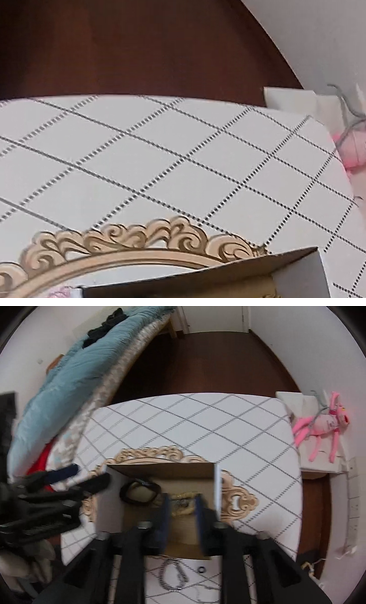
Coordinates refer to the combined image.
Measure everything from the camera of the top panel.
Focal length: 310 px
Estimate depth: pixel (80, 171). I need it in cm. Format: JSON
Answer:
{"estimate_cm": 26.5}
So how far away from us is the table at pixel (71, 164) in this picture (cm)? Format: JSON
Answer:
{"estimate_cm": 26.7}
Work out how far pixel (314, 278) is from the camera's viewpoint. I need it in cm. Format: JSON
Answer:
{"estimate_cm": 20.7}
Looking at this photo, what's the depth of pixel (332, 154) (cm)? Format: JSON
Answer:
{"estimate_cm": 38.5}
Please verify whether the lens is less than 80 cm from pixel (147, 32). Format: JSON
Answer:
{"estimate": false}
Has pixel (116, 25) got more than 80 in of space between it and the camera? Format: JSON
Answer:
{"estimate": false}
